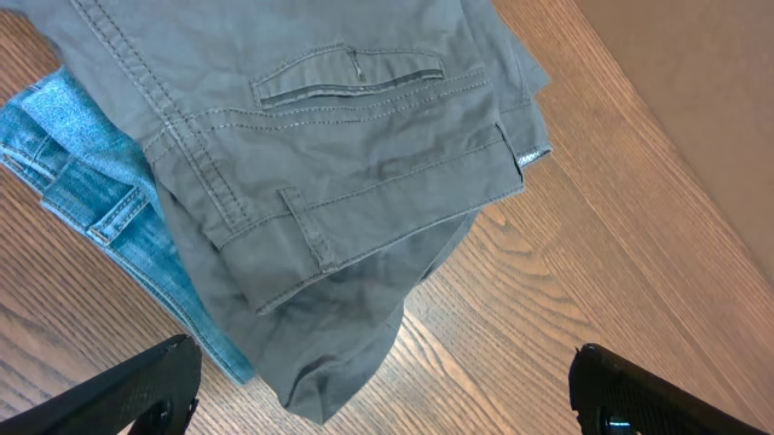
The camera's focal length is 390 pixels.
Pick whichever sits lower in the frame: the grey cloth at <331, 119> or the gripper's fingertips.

the gripper's fingertips

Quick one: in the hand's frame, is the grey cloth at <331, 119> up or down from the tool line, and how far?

up by 2.5 centimeters

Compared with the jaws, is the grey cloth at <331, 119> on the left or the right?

left

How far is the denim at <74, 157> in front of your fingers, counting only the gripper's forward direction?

around 12.4 centimeters

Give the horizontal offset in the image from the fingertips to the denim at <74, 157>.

left by 16.2 centimeters

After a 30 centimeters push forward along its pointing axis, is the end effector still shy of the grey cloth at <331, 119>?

no

